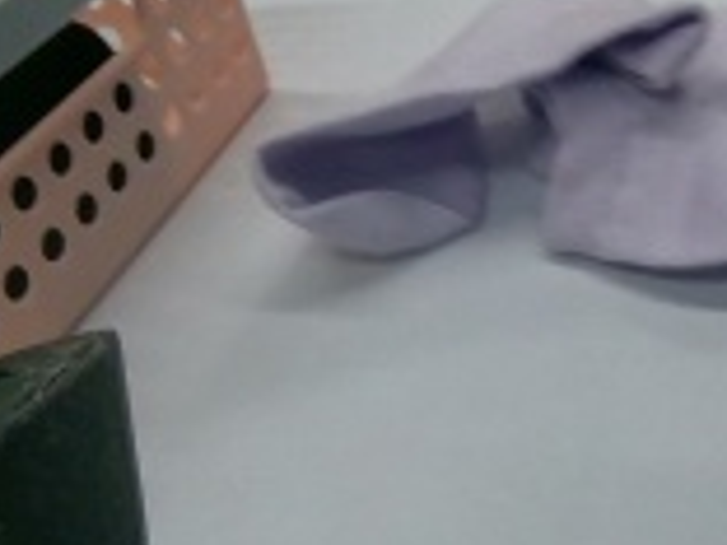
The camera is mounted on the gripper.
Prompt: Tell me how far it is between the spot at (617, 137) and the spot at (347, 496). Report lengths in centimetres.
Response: Around 10.9 centimetres.

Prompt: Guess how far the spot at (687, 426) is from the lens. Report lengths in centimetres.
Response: Around 18.7 centimetres.

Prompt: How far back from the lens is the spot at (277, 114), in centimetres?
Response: Around 34.9 centimetres.

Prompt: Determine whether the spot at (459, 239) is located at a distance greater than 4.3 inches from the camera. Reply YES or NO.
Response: YES.

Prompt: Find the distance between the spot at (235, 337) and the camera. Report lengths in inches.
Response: Around 10.2 inches.

